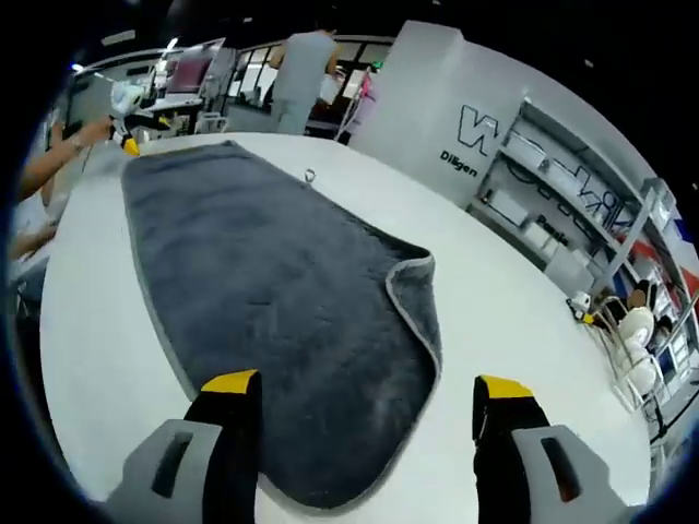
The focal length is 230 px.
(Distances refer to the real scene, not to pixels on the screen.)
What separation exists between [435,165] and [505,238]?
1.133 meters

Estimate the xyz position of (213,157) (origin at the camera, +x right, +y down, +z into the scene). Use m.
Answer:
(-0.338, -0.259, 0.399)

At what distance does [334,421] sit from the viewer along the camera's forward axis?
0.440ft

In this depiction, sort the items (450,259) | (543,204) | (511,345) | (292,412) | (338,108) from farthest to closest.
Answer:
(338,108) > (543,204) > (450,259) > (511,345) > (292,412)

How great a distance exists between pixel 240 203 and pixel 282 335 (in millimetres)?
225

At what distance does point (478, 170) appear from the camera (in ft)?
6.962

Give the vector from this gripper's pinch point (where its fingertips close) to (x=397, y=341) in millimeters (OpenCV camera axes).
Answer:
(22, 11, 85)

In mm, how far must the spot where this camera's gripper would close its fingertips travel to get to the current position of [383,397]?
55

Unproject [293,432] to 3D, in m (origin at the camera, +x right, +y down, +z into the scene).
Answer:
(-0.044, 0.104, 0.118)

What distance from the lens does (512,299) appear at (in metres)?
0.418

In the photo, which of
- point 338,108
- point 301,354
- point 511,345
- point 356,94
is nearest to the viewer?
point 301,354

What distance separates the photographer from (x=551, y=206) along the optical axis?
1.780 meters

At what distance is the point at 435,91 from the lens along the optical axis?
1.946m

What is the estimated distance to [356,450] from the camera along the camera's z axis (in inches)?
4.79

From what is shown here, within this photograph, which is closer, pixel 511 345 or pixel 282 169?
pixel 511 345

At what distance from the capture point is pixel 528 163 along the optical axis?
145.9 cm

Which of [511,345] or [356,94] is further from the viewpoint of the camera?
[356,94]

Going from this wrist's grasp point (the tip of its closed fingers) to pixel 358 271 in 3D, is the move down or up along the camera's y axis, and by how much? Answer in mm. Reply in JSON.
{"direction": "up", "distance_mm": 56}

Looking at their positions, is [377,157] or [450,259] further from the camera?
[377,157]

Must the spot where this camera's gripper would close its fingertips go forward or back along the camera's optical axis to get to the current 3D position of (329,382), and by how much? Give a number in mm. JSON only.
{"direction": "forward", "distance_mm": 30}

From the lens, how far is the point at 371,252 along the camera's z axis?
0.325 metres

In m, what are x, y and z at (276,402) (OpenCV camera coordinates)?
(-0.057, 0.088, 0.130)

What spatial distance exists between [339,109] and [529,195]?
2.587 meters

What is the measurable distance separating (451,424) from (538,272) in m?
0.854

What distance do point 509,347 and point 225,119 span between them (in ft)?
8.921

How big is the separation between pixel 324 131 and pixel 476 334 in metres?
2.890

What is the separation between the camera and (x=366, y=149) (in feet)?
8.491
